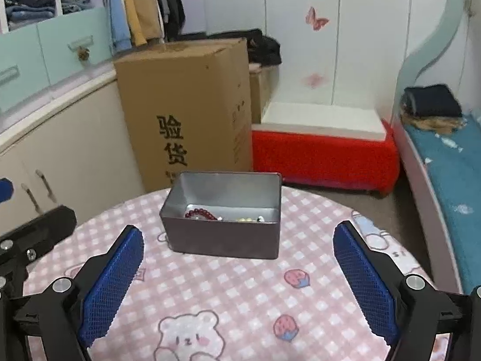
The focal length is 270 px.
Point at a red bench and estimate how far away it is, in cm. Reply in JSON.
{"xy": [323, 152], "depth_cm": 129.5}
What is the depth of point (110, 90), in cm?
96.7
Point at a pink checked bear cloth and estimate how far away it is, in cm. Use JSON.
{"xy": [240, 310], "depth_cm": 26.8}
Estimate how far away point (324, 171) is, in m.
1.355
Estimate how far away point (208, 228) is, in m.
0.306
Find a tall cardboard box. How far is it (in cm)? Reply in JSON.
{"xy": [192, 111], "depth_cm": 94.4}
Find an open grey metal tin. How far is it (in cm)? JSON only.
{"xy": [224, 240], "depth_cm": 31.4}
